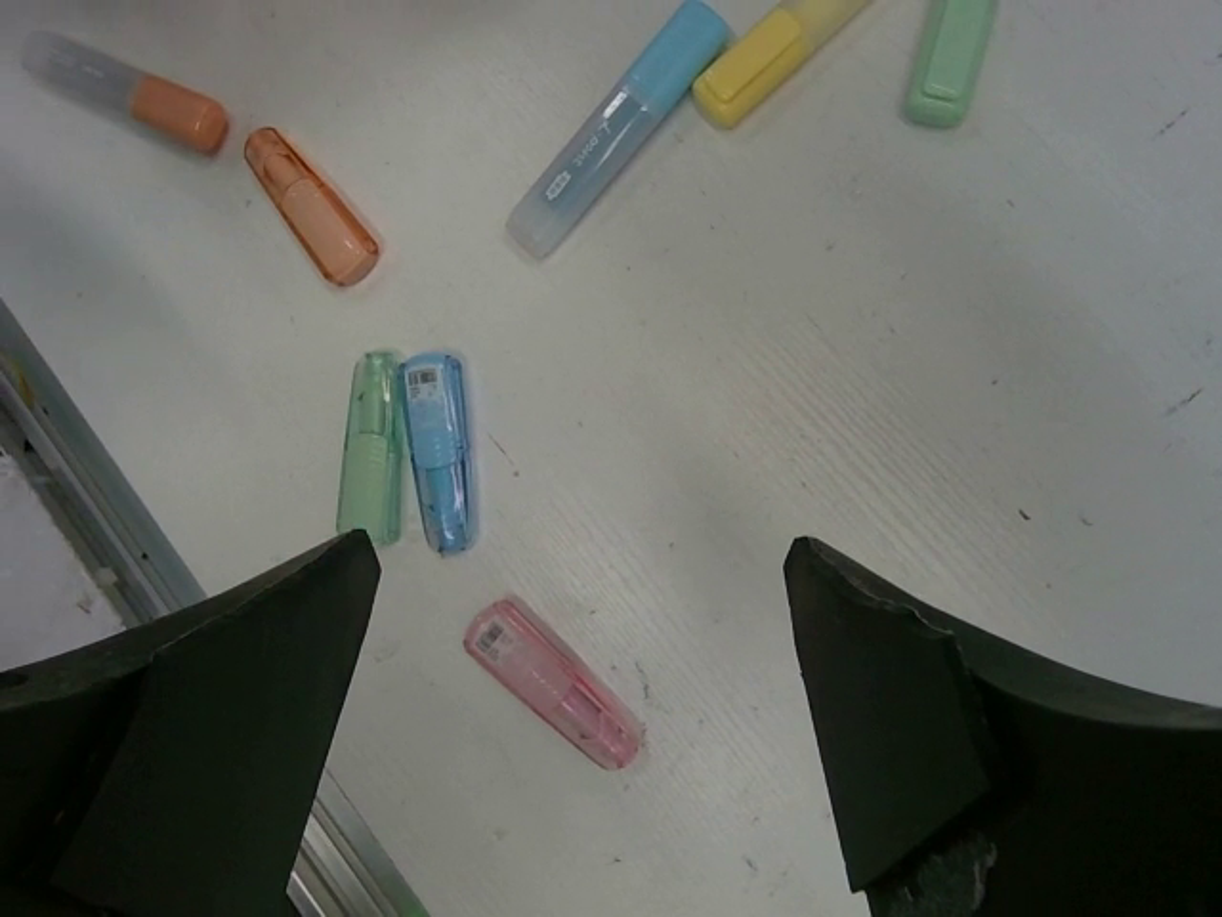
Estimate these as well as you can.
Suppose the robot is aiming for the pale blue highlighter at (694, 37) but is positioned above the orange highlighter at (329, 230) by mistake. To fix this, should it move left or right? Right.
If the photo were flipped vertically, which side would the green highlighter at (957, 27) be on, left or right? Right.
Which of the pale blue highlighter at (694, 37) or the green highlighter at (957, 27) would a right-to-left scan of the image pass over second? The pale blue highlighter.
Ignoring the half of the frame that the orange highlighter at (329, 230) is missing from, which half remains to look at, right or left? Left.
